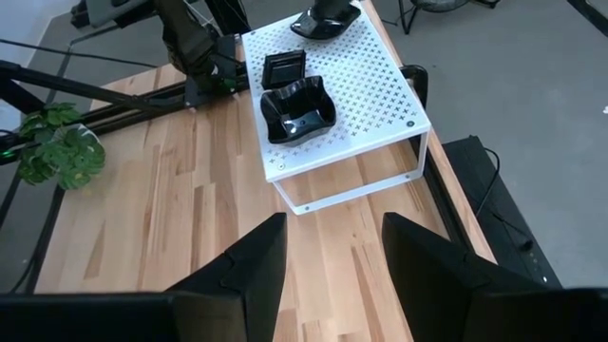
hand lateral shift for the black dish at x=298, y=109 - Left: 27 mm
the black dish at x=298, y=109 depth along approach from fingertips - 335 mm
